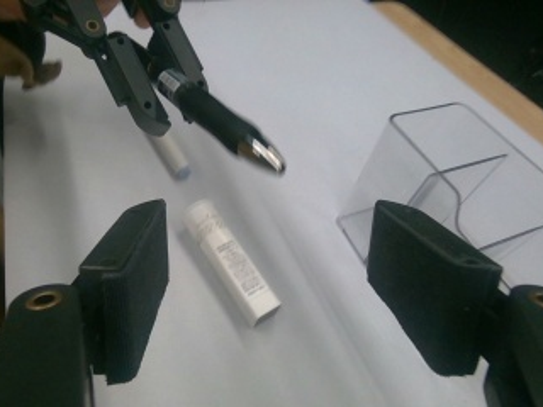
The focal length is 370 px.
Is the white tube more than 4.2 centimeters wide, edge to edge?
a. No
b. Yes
a

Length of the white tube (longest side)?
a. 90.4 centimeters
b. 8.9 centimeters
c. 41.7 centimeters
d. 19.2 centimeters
b

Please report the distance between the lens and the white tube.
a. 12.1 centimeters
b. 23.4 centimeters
b

